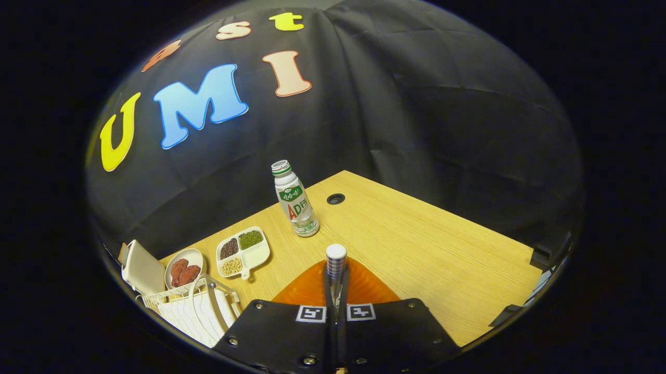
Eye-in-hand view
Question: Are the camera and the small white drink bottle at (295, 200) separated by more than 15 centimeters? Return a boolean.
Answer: True

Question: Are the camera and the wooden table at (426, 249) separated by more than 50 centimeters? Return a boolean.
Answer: False

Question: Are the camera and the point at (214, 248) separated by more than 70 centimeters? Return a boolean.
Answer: False

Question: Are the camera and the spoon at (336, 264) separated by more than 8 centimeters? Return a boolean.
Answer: True

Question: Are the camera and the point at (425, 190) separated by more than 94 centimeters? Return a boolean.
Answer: False

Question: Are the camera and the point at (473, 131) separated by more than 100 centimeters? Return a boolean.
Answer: False

